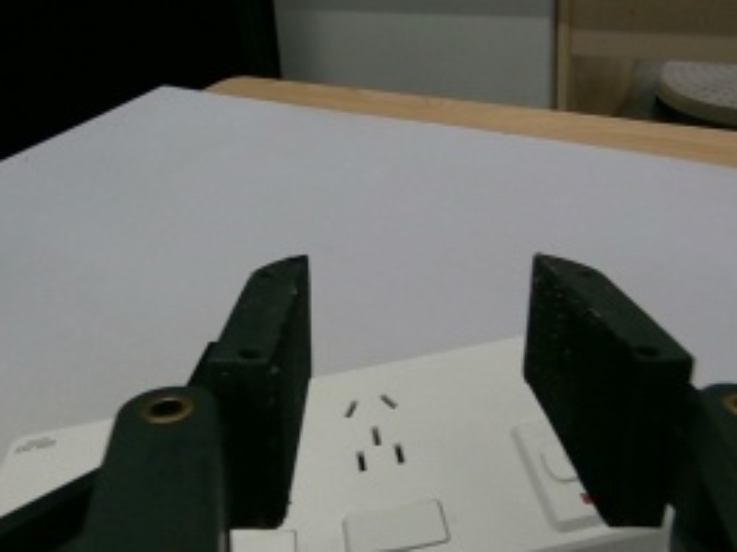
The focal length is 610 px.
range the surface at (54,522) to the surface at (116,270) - 0.325 m
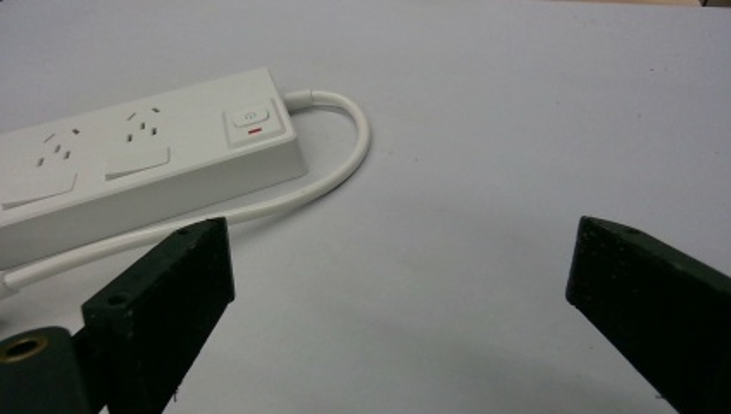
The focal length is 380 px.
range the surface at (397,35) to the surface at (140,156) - 0.218 m
